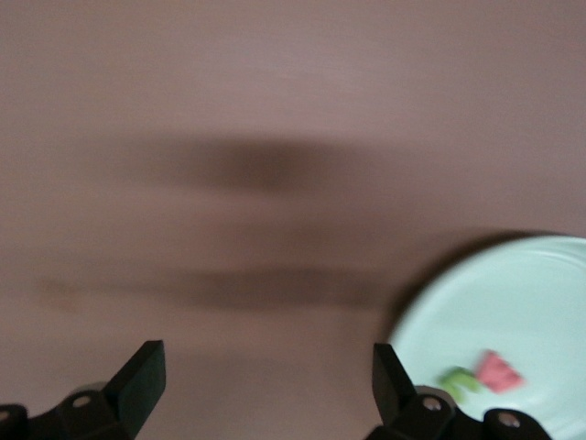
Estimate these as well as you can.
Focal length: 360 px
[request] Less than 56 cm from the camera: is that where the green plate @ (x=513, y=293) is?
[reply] Yes
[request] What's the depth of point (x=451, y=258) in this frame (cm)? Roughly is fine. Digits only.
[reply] 24
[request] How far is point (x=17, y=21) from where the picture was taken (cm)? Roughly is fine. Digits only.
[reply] 20
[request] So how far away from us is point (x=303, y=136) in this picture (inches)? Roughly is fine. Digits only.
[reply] 9
